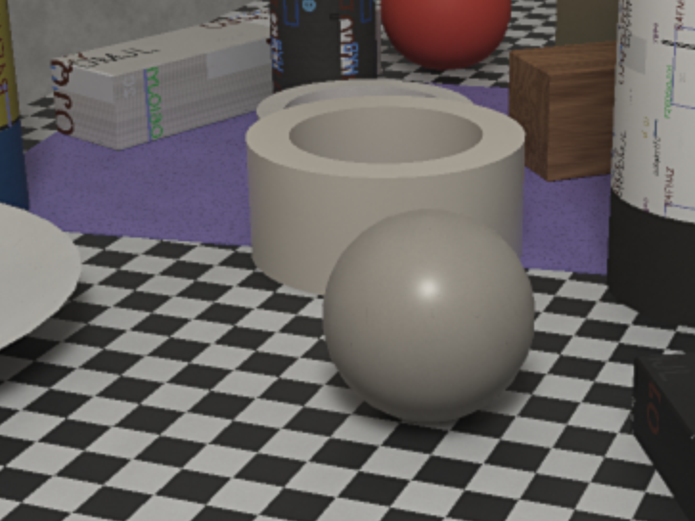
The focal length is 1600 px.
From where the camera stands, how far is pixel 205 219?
68.1 cm

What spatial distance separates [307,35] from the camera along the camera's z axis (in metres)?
0.786

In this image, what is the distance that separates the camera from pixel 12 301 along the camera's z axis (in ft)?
1.879

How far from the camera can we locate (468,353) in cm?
47.0

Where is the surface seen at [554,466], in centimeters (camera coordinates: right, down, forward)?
(6.2, 6.2, 47.5)

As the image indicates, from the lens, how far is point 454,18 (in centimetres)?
86.8

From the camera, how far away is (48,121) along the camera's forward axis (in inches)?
32.38

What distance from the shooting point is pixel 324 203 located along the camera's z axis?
58.7 centimetres

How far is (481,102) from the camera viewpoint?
84.2 centimetres

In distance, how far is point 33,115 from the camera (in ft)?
2.731

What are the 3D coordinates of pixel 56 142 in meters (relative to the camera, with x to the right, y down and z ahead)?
(-0.139, -0.056, 0.786)

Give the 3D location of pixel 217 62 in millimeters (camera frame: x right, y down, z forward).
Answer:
(-64, -98, 803)
